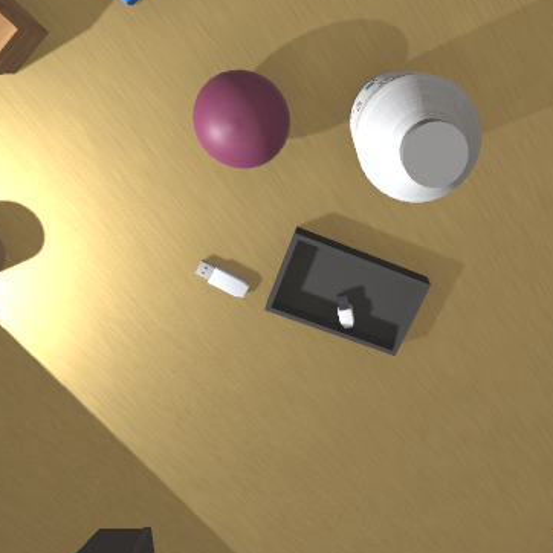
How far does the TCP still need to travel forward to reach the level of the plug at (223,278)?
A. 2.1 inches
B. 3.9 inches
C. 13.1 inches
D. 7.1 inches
C

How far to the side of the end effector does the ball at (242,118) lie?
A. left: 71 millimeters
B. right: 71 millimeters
A

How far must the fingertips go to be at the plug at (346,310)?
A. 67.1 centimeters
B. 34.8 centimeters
B

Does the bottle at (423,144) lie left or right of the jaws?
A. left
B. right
B

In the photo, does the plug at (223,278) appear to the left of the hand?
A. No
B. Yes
B

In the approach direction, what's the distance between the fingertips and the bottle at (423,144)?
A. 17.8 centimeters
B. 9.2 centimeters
A

